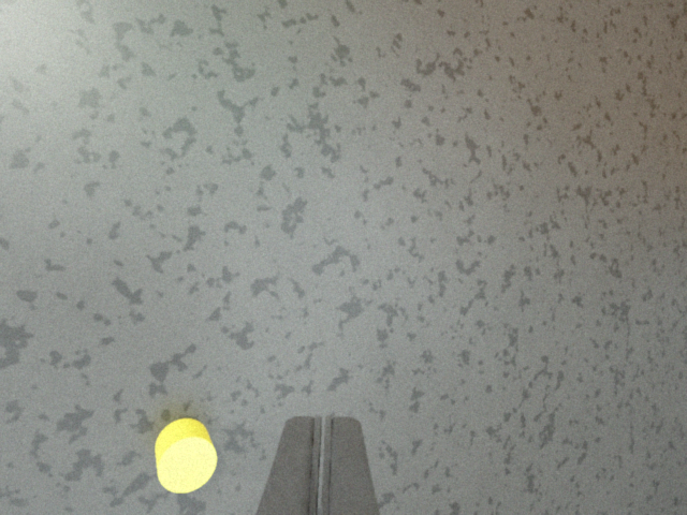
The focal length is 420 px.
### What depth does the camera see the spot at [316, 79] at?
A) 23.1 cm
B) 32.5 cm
A) 23.1 cm

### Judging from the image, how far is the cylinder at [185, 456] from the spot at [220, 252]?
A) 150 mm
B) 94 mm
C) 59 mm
B) 94 mm

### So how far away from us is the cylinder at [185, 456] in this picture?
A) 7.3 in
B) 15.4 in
A) 7.3 in

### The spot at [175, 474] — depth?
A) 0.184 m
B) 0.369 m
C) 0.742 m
A) 0.184 m

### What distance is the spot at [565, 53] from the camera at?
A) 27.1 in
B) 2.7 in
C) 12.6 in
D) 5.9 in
C) 12.6 in

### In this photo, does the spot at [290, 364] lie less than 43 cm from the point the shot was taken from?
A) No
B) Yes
B) Yes

